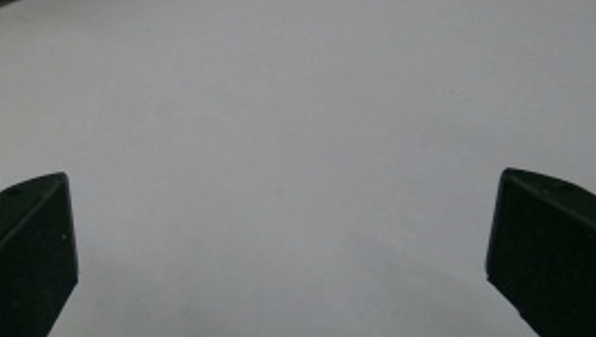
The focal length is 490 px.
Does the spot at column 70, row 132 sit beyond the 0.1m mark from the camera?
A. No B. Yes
B
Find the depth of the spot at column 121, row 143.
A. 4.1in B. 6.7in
B
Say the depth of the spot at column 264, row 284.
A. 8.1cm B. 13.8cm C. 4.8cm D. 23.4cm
B
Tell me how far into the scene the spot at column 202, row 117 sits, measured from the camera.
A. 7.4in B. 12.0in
A
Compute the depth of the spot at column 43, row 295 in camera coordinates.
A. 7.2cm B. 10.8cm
A
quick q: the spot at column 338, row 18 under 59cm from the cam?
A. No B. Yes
B
